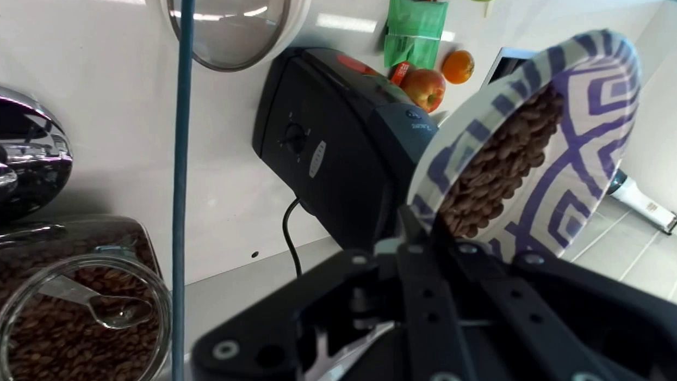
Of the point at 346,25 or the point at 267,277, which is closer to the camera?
the point at 346,25

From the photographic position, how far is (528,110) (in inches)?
6.61

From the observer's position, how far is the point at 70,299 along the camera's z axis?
348mm

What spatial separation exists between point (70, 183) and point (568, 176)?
414 mm

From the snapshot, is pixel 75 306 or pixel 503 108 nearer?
pixel 503 108

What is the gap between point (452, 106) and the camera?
2.478 ft

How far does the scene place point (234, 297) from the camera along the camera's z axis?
0.599 m

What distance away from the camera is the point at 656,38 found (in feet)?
3.885

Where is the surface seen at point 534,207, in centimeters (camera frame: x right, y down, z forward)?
(10.6, 0.9, 21.5)

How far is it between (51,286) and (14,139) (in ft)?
0.392

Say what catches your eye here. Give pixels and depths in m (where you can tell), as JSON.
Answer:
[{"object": "coffee beans", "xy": [501, 163]}, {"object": "patterned plate", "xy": [582, 141], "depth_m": 0.195}]

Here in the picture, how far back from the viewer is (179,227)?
0.293 metres

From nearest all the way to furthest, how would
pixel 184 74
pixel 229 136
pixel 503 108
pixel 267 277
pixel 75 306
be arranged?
pixel 503 108 → pixel 184 74 → pixel 75 306 → pixel 229 136 → pixel 267 277

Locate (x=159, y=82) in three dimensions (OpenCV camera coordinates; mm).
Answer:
(-169, -102, 379)

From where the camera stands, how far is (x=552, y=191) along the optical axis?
211mm

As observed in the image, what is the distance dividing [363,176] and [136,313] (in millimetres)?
260

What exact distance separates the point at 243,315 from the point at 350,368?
0.029 meters

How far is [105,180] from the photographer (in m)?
0.405
